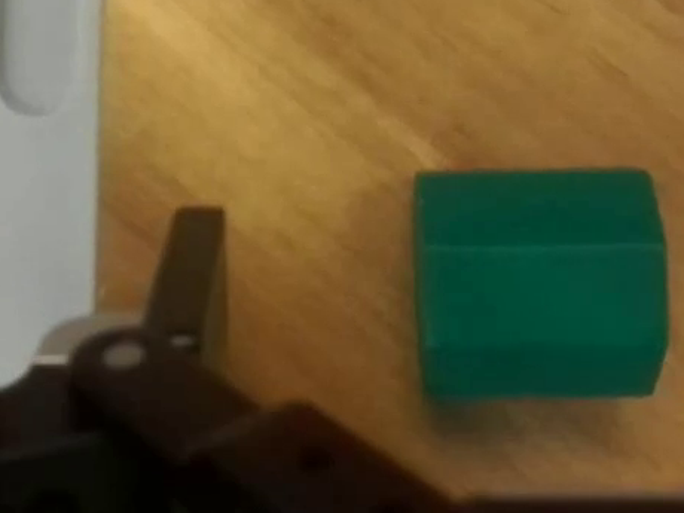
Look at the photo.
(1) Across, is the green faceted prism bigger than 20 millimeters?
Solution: Yes.
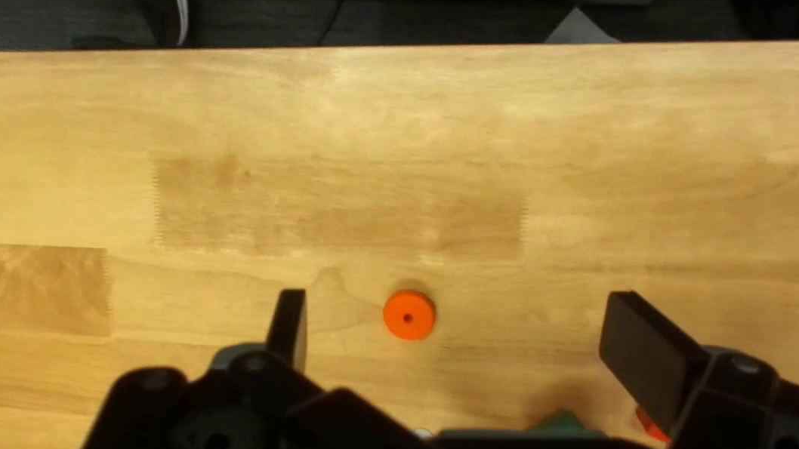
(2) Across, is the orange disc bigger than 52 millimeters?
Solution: No.
